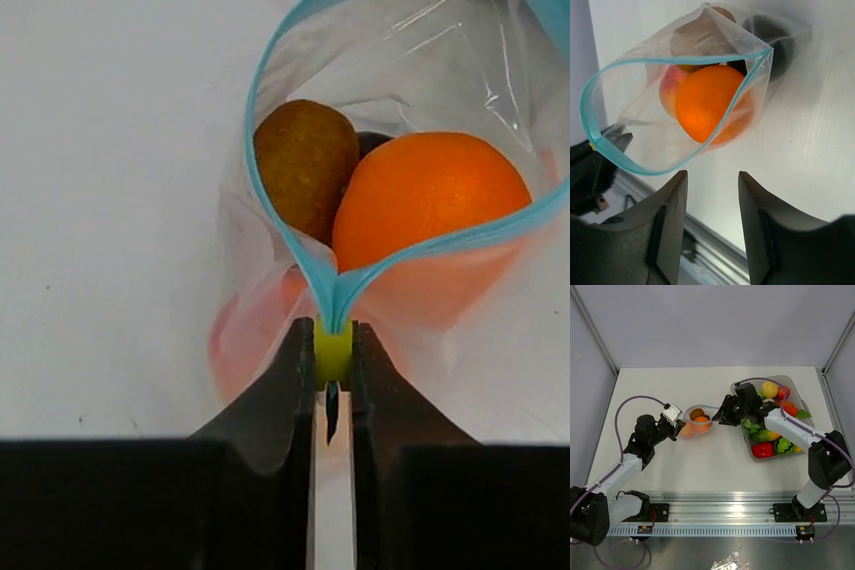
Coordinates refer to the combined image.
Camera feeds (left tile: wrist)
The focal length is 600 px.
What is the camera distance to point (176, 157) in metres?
0.368

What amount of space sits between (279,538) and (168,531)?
3.4 cm

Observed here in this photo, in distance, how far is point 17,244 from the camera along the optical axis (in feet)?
1.200

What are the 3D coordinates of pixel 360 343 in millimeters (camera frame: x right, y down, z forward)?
(16, 12, 125)

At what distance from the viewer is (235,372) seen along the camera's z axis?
30.7 cm

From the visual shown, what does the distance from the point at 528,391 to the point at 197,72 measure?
0.283 metres

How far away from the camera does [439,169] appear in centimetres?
20.5

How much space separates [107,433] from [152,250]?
0.333 ft

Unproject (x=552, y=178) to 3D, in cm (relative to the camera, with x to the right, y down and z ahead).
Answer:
(14.6, -5.8, 31.0)

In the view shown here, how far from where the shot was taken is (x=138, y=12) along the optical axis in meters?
0.424

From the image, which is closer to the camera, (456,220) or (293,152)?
(456,220)

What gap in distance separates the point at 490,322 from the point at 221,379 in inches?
5.46

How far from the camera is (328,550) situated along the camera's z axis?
268mm

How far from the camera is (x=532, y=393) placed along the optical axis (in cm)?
27.4

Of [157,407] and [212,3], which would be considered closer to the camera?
[157,407]

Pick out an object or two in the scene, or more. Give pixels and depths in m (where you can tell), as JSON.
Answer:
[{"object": "blue zipper", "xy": [559, 14]}, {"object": "brown fruit", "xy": [305, 166], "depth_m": 0.227}]

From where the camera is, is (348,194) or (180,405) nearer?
(348,194)

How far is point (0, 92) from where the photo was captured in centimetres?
41.8
